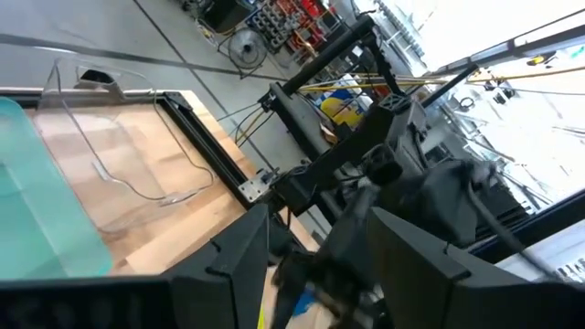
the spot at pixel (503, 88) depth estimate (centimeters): 397
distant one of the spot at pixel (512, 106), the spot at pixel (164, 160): spot at pixel (512, 106)
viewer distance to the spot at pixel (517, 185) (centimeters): 413
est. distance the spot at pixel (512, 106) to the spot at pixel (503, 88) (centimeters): 28
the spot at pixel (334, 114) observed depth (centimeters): 139
